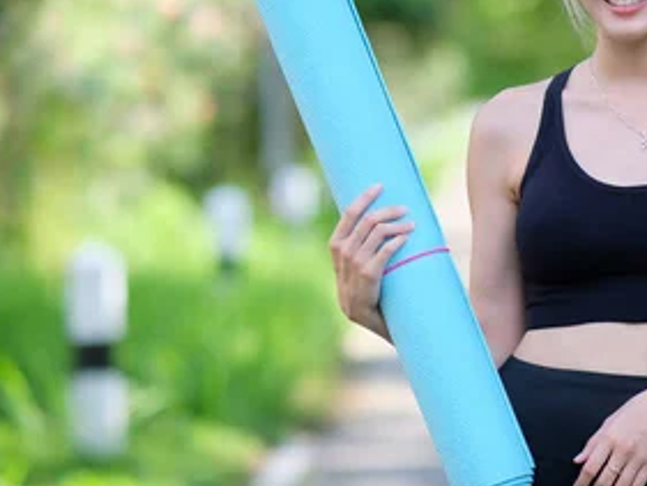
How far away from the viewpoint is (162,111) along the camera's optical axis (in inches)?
746

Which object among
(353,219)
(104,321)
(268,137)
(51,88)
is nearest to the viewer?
(353,219)

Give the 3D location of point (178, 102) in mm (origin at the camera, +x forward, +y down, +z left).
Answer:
(18897, -1305, 1346)

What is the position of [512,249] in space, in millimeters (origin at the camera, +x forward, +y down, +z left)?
(2989, 10, -278)

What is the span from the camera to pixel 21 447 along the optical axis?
28.6 feet

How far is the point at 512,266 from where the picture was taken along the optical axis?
2.99 meters

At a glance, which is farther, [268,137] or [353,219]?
[268,137]

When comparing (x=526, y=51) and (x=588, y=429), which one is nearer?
(x=588, y=429)

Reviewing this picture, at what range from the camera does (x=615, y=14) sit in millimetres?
2865

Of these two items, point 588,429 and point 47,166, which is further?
point 47,166

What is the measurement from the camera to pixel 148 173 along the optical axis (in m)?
20.8

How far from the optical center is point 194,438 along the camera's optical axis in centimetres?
955

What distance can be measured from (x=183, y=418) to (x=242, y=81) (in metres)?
17.8

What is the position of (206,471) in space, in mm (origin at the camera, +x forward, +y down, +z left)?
(8869, 987, 508)

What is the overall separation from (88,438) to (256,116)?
22109 millimetres

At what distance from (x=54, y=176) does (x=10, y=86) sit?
134cm

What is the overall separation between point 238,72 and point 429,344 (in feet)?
74.9

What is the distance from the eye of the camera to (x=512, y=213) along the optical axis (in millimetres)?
2976

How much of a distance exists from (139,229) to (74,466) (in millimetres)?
8835

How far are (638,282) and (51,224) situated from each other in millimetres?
13568

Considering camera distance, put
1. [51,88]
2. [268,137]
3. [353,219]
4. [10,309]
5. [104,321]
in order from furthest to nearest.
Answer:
[268,137]
[51,88]
[10,309]
[104,321]
[353,219]

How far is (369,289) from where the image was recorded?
2804mm

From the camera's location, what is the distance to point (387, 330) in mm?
2887
